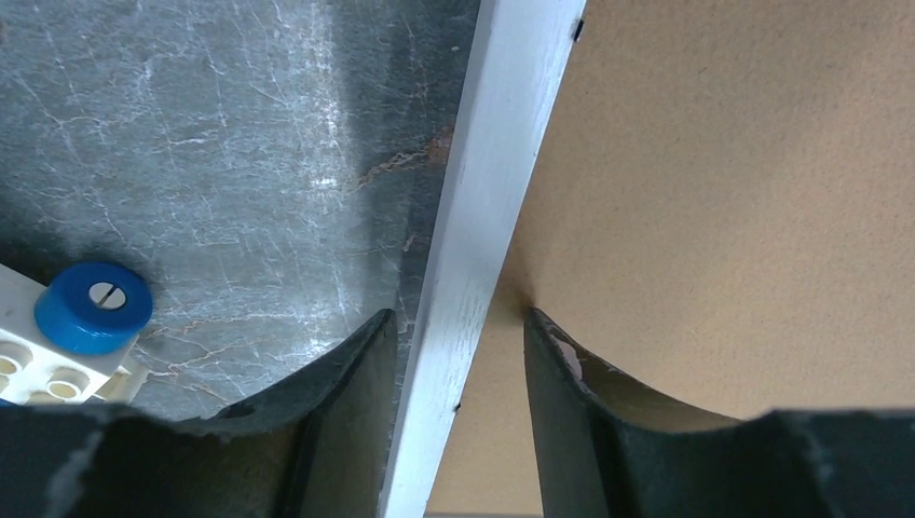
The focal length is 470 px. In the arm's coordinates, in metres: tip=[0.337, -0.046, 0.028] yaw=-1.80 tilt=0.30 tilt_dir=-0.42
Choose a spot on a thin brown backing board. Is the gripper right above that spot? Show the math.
Thin brown backing board: at (713, 250)
Going straight down, the gripper lands at: (458, 318)
Gap right in the picture ≈ 0.080 m
Gap up in the picture ≈ 0.020 m
Picture right, in the arm's axes = (cos(yaw), sin(yaw)) = (cos(-1.80), sin(-1.80)) = (-0.227, -0.974)
Picture up, in the arm's axes = (-sin(yaw), cos(yaw)) = (0.974, -0.227)
Move = gap right × picture right + gap up × picture up = 0.080 × (-0.227, -0.974) + 0.020 × (0.974, -0.227) = (0.001, -0.082) m
Target = tip + move = (0.337, -0.046) + (0.001, -0.082) = (0.338, -0.128) m
Distance to move = √(0.001² + (-0.082)²) = 0.082 m
Lined up (within 0.02 m)? 0.082 ≥ 0.02, so no
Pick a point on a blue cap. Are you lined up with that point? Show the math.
Blue cap: at (90, 329)
Going straight down, the gripper lands at: (458, 318)
Gap right in the picture ≈ -0.108 m
Gap up in the picture ≈ 0.008 m (measured in the arm's xy plane; from this camera angle, the point appears below the landing spot)
Picture right, in the arm's axes = (cos(yaw), sin(yaw)) = (cos(-1.80), sin(-1.80)) = (-0.227, -0.974)
Picture up, in the arm's axes = (-sin(yaw), cos(yaw)) = (0.974, -0.227)
Move = gap right × picture right + gap up × picture up = -0.108 × (-0.227, -0.974) + 0.008 × (0.974, -0.227) = (0.032, 0.103) m
Target = tip + move = (0.337, -0.046) + (0.032, 0.103) = (0.369, 0.057) m
Distance to move = √(0.032² + 0.103²) = 0.108 m
Lined up (within 0.02 m)? 0.108 ≥ 0.02, so no
